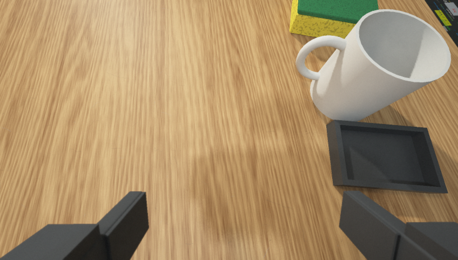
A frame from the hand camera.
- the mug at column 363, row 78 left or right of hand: right
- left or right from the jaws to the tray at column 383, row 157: right
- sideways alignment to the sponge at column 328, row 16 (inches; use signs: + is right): 5
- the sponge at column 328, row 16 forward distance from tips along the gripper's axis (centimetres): 18
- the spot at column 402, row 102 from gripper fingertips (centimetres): 28
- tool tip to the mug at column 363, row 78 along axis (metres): 0.08
